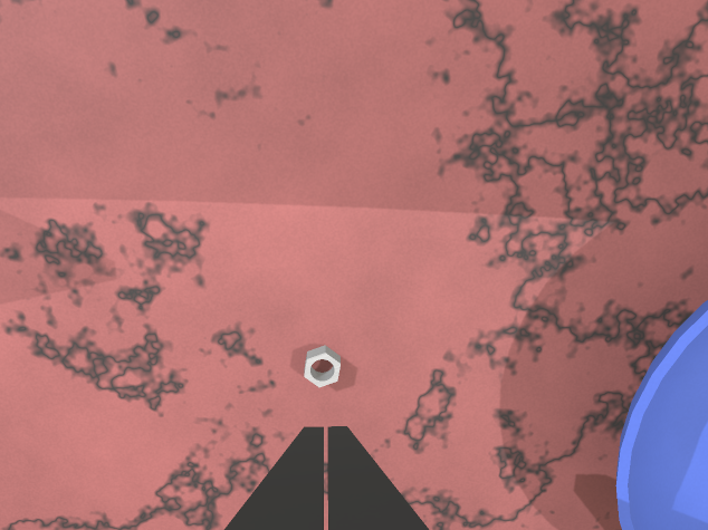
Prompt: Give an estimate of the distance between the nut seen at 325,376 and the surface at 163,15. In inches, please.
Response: about 4.1 in

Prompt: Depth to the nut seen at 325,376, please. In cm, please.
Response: about 19.1 cm

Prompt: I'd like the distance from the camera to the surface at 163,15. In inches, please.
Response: about 6.3 in

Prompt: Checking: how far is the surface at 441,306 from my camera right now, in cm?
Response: about 18.9 cm

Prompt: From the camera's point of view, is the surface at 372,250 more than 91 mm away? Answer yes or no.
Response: yes

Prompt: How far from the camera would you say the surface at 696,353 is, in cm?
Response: about 19.1 cm

